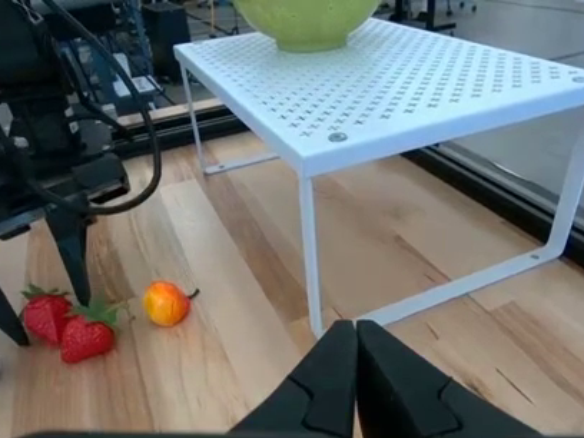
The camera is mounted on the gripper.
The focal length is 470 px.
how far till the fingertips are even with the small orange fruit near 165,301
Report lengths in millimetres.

approximately 198 millimetres

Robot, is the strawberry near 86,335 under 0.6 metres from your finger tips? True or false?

true

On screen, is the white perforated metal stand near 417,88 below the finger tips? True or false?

false

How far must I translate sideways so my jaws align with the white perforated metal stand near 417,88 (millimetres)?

right: 56 millimetres

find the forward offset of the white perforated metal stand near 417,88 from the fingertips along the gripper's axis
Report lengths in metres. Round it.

approximately 0.23 metres

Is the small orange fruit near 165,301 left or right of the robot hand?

left

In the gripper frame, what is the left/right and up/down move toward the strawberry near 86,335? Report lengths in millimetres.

left: 160 millimetres / down: 98 millimetres

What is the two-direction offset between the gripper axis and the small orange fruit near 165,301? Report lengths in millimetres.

left: 115 millimetres / down: 87 millimetres

